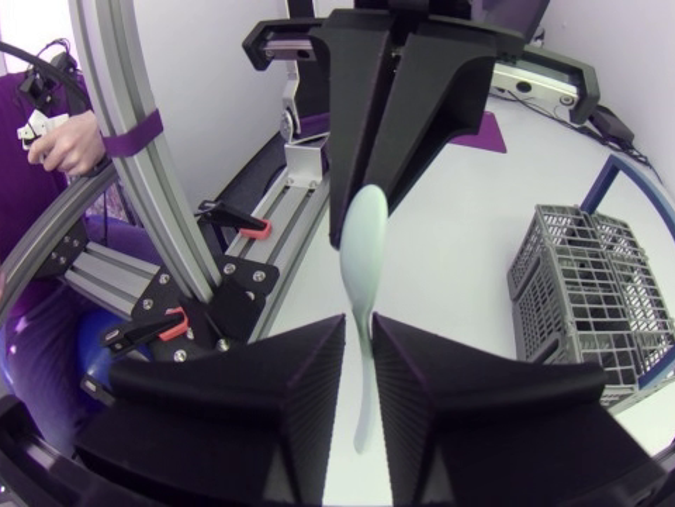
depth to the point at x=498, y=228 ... 18in
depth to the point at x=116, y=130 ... 6in
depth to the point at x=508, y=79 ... 4in
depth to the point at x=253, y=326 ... 12in
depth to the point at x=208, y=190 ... 71in
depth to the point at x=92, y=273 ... 15in
